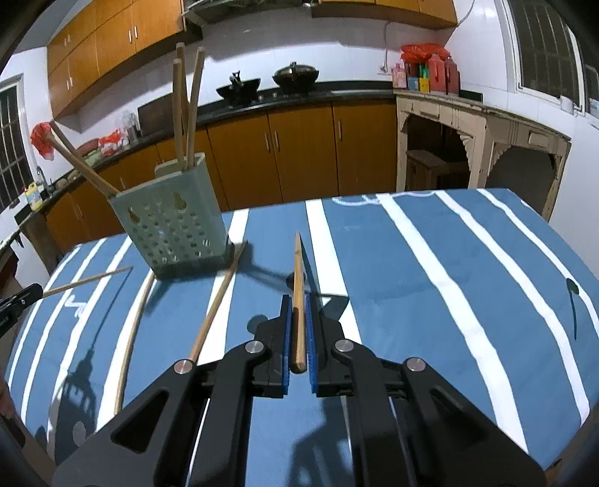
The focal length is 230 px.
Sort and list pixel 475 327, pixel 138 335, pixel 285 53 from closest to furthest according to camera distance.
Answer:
pixel 475 327, pixel 138 335, pixel 285 53

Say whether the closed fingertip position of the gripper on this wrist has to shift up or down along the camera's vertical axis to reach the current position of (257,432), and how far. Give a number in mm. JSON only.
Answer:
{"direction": "down", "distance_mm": 113}

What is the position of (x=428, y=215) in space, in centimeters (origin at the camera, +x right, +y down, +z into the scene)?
(21.3, -4.5, 33.7)

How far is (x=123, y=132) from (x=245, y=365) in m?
2.358

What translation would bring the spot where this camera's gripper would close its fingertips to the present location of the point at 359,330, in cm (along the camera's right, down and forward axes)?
(5.6, 4.6, 7.4)

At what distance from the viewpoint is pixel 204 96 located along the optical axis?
1480 mm

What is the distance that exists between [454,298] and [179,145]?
12.68 inches

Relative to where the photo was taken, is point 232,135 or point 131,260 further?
point 232,135

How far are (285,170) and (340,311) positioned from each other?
128.5cm

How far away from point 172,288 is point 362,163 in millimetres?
1367

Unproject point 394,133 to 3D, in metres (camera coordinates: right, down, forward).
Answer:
(0.593, -0.687, 1.243)

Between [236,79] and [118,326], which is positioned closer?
[118,326]

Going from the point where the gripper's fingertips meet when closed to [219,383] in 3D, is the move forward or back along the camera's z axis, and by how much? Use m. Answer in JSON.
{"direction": "back", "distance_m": 0.073}

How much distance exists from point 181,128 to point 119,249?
1.165 ft

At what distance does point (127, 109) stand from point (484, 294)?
2.511 metres

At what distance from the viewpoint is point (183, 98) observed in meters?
0.149

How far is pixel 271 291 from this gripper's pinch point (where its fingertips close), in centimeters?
13.2

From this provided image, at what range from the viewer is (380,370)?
0.061m

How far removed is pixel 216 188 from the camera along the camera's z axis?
143.2 cm

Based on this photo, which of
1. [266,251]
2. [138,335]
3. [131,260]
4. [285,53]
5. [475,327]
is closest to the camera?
[475,327]

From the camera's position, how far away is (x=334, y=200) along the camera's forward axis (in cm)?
40.2

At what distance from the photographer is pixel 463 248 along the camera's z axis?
0.266 m

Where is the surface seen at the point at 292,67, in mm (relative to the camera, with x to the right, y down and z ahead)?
(-45, -1115, 1159)

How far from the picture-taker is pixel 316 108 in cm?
115.7

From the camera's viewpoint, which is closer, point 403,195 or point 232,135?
point 403,195

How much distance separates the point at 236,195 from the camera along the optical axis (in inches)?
58.13

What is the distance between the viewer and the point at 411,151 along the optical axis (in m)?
1.127
